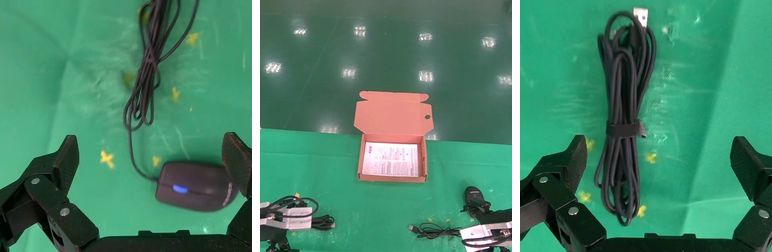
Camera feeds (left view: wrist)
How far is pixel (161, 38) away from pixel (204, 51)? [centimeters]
about 5.1 cm
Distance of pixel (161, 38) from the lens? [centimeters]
about 22.1 cm
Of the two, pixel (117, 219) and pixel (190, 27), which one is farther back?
pixel (117, 219)
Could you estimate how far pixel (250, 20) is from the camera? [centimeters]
about 24.3 cm
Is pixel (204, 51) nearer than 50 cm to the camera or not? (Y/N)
Y
